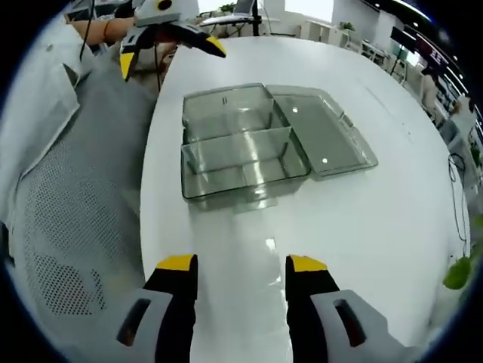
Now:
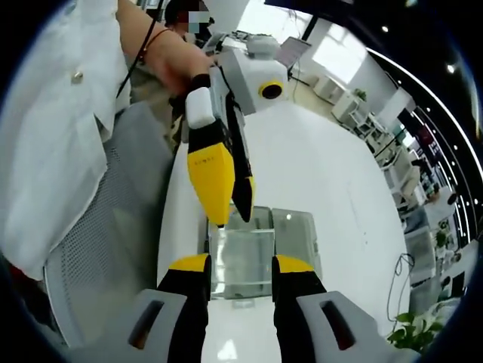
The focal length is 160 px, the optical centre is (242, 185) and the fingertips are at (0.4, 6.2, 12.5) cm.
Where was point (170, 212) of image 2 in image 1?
[150, 140]
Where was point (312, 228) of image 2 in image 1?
[333, 103]
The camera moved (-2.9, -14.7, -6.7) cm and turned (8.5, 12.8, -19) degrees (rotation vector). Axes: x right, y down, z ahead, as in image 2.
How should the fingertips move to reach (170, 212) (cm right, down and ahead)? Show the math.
Match in image 1: (150, 140)
Lens distortion: too large to triangulate
Depth ~ 27.1 cm
Right of the camera ~ -13.3 cm
Down from the camera ~ 5.0 cm
From the fingertips = (right, down, depth) - fingertips = (-13.3, 5.0, 27.1) - (0.4, 6.2, 12.5) = (-13.7, -1.2, 14.6) cm
Is that point where the fingertips would close? no
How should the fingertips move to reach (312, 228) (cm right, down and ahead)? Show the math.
Match in image 1: (333, 103)
Lens distortion: too large to triangulate
Depth ~ 32.0 cm
Right of the camera ~ 15.6 cm
Down from the camera ~ 9.6 cm
From the fingertips = (right, down, depth) - fingertips = (15.6, 9.6, 32.0) - (0.4, 6.2, 12.5) = (15.2, 3.4, 19.5) cm
Is that point where the fingertips would close? no
